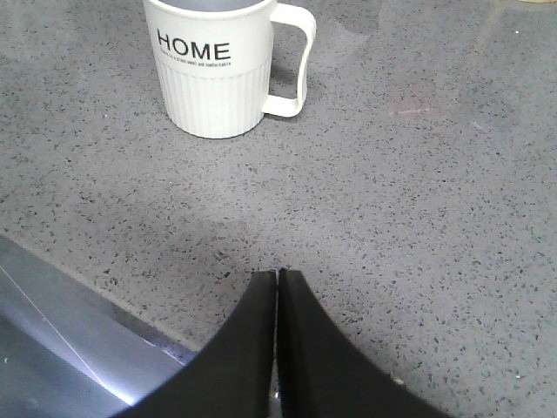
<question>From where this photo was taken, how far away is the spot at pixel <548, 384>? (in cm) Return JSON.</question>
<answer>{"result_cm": 21.8}</answer>
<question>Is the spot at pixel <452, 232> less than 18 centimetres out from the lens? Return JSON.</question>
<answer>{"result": false}</answer>
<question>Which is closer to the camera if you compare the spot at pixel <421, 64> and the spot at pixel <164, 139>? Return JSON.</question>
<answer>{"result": "spot at pixel <164, 139>"}</answer>
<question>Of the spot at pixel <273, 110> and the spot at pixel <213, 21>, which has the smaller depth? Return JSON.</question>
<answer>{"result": "spot at pixel <213, 21>"}</answer>
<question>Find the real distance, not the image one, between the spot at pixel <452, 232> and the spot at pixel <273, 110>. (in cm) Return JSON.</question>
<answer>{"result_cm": 15.0}</answer>
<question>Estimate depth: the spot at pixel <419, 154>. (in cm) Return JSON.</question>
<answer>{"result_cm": 31.7}</answer>
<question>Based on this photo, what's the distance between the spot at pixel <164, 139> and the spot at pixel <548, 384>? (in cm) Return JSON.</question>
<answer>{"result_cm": 27.4}</answer>
